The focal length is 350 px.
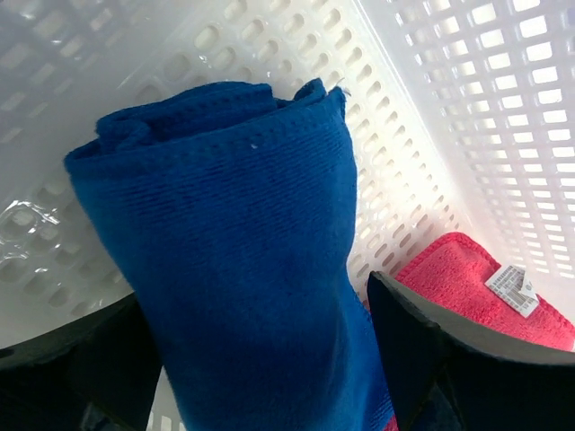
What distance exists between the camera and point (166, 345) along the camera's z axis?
9.4 cm

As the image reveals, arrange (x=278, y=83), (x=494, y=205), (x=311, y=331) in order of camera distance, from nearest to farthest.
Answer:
1. (x=311, y=331)
2. (x=278, y=83)
3. (x=494, y=205)

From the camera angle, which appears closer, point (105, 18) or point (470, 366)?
point (470, 366)

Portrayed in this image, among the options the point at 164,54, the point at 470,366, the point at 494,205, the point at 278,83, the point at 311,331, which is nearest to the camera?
the point at 470,366

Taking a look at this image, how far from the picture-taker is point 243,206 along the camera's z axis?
8.1 centimetres

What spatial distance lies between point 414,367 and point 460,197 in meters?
0.150

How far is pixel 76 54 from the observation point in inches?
4.38

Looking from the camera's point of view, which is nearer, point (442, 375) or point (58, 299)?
point (442, 375)

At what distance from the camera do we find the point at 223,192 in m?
0.078

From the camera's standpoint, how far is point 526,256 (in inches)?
9.28

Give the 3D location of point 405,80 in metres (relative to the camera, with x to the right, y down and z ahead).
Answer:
(0.055, -0.068, 0.171)

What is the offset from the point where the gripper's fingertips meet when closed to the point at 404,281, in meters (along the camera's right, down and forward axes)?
(0.070, 0.011, 0.046)

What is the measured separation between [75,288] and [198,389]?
75mm

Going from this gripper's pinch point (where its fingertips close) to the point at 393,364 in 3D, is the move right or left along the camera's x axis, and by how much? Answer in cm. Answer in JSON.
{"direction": "right", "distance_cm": 4.1}

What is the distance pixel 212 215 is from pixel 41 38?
0.277 feet

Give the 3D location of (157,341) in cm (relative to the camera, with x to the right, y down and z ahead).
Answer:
(-3.8, 3.5, 9.7)

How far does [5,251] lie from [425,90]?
0.630 ft

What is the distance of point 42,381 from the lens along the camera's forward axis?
0.065 metres

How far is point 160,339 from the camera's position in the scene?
0.311 feet

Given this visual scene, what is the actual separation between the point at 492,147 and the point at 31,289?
0.216 meters

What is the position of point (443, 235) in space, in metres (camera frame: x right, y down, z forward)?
(0.087, 0.010, 0.203)

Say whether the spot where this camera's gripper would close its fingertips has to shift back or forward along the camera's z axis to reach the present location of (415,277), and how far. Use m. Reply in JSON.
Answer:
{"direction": "forward", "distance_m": 0.045}

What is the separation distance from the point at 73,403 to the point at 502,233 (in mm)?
246

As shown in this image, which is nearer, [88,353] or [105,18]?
[88,353]

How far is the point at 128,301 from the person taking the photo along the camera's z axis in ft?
0.356

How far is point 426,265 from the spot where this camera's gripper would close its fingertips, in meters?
0.094

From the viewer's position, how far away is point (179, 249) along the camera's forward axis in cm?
8.0
